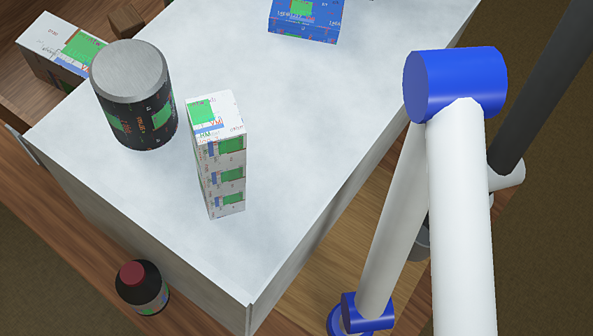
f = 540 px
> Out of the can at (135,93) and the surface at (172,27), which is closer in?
The can at (135,93) is closest.
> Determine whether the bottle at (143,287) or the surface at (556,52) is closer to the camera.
The surface at (556,52), I think.
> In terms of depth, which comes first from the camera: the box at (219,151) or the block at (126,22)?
The box is closer to the camera.
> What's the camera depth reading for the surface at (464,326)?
Around 340 millimetres.
